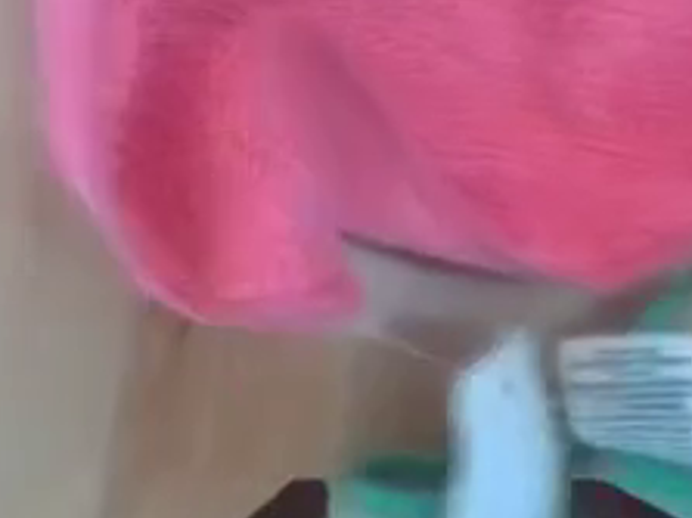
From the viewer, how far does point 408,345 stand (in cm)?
19.7

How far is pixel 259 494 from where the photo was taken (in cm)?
19.1

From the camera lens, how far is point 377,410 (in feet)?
0.642

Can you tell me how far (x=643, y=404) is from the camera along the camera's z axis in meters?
0.182

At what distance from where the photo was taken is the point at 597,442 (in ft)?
0.635

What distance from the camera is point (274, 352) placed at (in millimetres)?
192

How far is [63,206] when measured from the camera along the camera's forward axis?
0.605 feet

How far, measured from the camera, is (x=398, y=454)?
0.644 feet

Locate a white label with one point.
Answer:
[488, 500]
